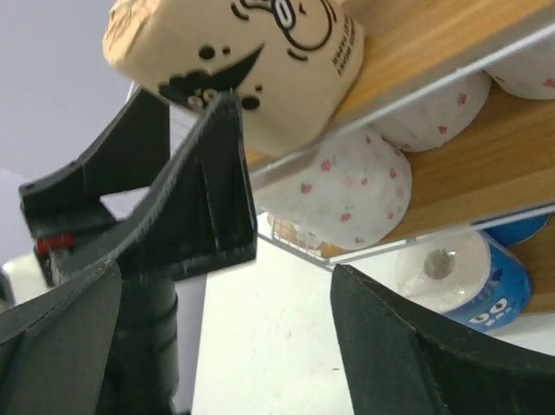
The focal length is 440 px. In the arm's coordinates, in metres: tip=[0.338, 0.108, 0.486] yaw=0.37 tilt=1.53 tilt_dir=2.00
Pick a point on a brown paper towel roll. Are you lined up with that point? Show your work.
Brown paper towel roll: pixel (252, 36)
Spot straight below the gripper: (520, 382)
Gap right in the picture ≈ 0.021 m (measured in the arm's xy plane; from this camera angle, the point appears left of the landing spot)
Gap up in the picture ≈ 0.116 m
Picture right, in the arm's axes = (cos(yaw), sin(yaw)) = (cos(0.37), sin(0.37)) = (0.932, 0.362)
Picture up, in the arm's axes = (-sin(yaw), cos(yaw)) = (-0.362, 0.932)
Move = gap right × picture right + gap up × picture up = 0.021 × (0.932, 0.362) + 0.116 × (-0.362, 0.932) = (-0.022, 0.116) m
Goal = tip + move = (0.338, 0.108) + (-0.022, 0.116) = (0.316, 0.224) m
Distance to move = √((-0.022)² + 0.116²) = 0.118 m
Lined up (within 0.02 m)? 0.118 ≥ 0.02, so no
